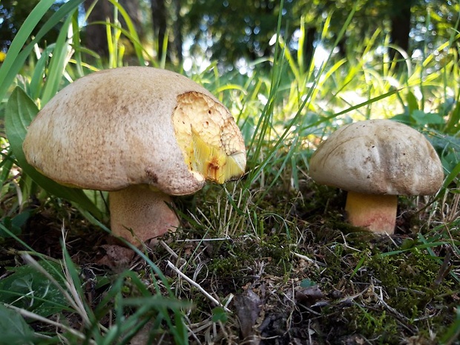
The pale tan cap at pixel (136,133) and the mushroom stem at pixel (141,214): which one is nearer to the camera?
the pale tan cap
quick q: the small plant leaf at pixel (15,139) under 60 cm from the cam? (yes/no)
yes
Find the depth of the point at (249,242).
27.5 cm
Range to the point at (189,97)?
26.0 cm
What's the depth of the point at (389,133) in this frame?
28.9 cm
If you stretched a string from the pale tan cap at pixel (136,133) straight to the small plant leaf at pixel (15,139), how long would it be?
9.2 cm
